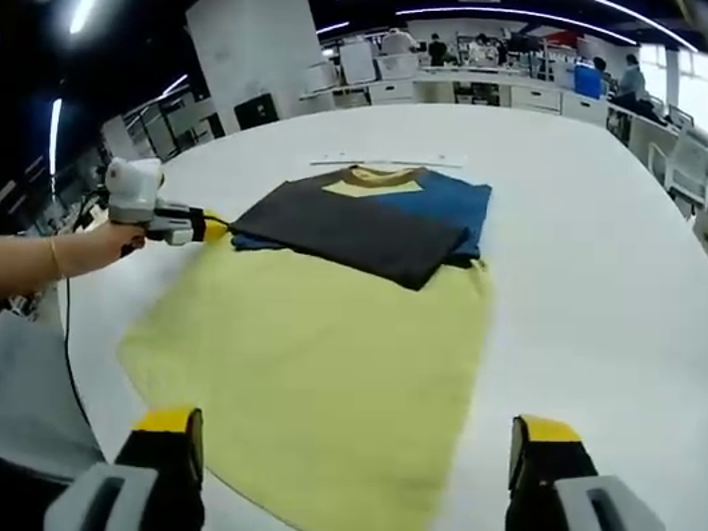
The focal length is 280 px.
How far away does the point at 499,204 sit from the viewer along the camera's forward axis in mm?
303

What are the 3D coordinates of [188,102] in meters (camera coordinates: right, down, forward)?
(-3.306, -3.387, 4.265)

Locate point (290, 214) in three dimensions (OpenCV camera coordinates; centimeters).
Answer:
(-8.6, -7.0, 37.0)

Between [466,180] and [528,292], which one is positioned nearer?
[528,292]

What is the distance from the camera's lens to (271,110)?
90.27 inches

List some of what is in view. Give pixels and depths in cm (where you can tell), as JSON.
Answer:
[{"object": "thin pale strip", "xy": [384, 160], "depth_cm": 46.6}, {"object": "garment", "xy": [324, 358], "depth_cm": 19.3}, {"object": "dark grey panel", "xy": [351, 224], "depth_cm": 31.5}, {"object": "white table", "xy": [616, 251]}]

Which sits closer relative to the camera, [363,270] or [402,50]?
[363,270]

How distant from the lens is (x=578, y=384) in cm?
13.1

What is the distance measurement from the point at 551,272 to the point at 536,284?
0.026 meters

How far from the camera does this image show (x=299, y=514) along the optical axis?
110 mm

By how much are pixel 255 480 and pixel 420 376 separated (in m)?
0.128

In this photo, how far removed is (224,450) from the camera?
147 millimetres

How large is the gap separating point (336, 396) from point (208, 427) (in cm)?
10.2

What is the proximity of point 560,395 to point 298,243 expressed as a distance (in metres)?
0.284

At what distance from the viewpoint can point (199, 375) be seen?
199 mm

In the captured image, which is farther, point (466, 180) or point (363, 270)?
point (466, 180)

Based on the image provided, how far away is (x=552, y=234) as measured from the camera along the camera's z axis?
24.6cm

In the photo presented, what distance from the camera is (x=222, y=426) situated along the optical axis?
16.1cm
